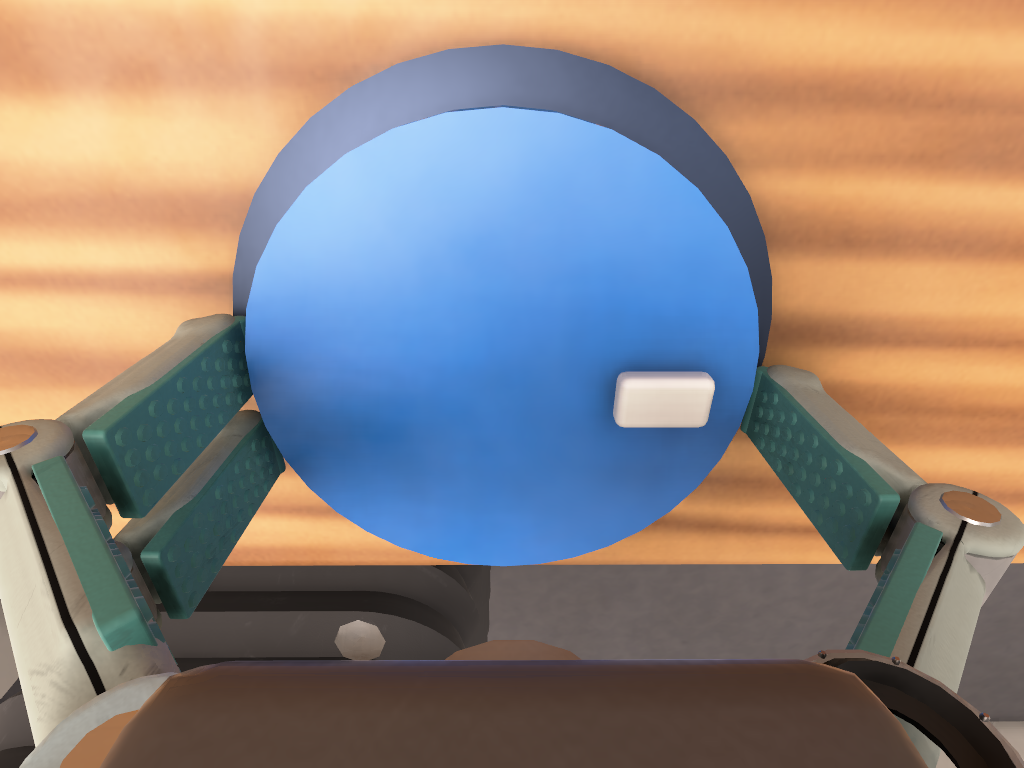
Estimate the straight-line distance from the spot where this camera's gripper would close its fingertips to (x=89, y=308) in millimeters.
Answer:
109

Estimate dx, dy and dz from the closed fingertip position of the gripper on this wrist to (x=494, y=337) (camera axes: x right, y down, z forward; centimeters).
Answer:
(-0.3, -1.3, -2.4)

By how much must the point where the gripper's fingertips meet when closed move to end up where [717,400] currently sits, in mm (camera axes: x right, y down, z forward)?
(47, 0, -16)

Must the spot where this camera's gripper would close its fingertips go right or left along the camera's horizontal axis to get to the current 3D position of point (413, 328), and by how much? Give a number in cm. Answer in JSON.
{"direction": "left", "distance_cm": 1.9}

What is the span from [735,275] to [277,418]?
102 millimetres

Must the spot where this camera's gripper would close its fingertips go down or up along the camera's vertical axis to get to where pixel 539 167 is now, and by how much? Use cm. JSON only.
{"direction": "up", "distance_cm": 4.2}

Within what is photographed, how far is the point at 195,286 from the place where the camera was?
13.1 centimetres

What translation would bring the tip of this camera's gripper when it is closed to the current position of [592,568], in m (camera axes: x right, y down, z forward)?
(0.191, 0.433, 1.107)

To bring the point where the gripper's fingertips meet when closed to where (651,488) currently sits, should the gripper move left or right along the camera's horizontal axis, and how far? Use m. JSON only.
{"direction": "right", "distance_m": 0.035}

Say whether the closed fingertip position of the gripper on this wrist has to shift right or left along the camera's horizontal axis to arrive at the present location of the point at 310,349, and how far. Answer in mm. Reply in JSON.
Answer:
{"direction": "left", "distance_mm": 41}

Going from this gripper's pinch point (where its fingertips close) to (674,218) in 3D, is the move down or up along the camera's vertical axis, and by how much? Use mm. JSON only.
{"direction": "up", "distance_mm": 34}

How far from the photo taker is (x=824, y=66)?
10.9 cm

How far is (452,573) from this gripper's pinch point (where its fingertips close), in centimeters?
33.0

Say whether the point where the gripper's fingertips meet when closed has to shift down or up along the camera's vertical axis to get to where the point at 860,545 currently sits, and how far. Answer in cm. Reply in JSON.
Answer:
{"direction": "down", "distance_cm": 2.5}

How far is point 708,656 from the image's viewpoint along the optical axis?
1.409m

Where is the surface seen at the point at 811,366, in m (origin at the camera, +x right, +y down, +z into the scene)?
(0.082, -0.005, 0.143)

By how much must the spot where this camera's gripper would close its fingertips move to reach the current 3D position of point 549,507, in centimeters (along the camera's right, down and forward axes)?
(1.0, 2.8, -0.1)

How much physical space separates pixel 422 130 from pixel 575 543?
0.339 feet

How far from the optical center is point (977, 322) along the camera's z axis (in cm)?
13.8

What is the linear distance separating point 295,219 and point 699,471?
104 millimetres
